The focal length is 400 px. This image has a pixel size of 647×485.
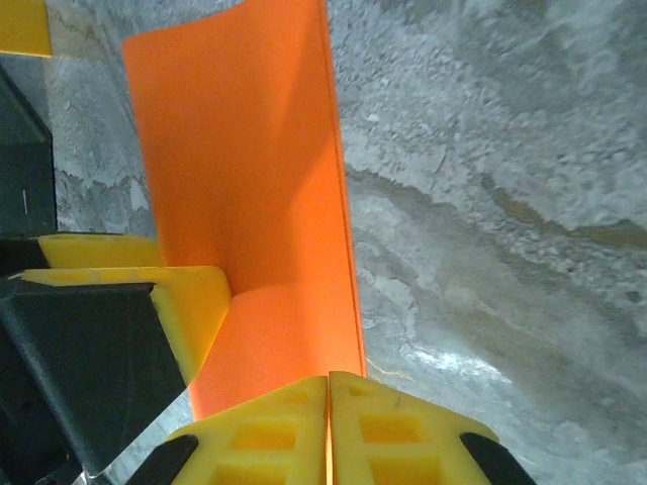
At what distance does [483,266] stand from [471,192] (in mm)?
17

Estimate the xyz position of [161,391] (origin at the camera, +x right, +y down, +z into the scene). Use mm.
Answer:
(-51, 46, 122)

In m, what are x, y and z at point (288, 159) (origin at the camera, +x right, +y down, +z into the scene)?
(-0.011, -0.027, 0.125)

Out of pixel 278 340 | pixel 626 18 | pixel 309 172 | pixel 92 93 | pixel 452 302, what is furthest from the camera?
pixel 92 93

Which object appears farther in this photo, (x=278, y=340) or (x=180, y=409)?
(x=180, y=409)

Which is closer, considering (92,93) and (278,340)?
(278,340)

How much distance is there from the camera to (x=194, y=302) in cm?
13.1

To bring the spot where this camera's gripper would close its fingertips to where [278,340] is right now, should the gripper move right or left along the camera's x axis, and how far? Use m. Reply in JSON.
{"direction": "left", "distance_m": 0.018}

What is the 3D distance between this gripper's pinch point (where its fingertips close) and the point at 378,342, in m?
0.030

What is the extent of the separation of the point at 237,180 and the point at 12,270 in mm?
102

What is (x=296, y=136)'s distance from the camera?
12.2 centimetres

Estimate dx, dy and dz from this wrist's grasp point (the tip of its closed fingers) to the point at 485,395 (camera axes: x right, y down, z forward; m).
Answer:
(0.039, 0.003, 0.005)

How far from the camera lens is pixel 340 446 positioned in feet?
0.200

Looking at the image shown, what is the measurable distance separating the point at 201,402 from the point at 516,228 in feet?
0.558

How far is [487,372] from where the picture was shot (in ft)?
0.316

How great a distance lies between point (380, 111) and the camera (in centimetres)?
10.1

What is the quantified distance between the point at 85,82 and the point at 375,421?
0.253 m

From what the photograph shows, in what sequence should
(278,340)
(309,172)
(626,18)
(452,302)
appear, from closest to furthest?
(626,18), (452,302), (309,172), (278,340)

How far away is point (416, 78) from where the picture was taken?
0.302 feet

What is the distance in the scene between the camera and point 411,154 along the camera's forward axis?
3.83 inches

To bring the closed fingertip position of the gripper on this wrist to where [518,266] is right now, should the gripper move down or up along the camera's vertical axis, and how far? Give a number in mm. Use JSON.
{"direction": "up", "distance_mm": 30}

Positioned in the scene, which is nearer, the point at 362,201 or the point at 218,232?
the point at 362,201

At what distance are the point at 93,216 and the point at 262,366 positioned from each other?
19.2 centimetres

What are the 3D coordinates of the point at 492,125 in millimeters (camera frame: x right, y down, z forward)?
(35, -25, 83)

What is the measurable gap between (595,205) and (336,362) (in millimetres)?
89

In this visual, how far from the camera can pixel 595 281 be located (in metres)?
0.076

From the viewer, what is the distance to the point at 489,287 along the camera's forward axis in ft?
0.299
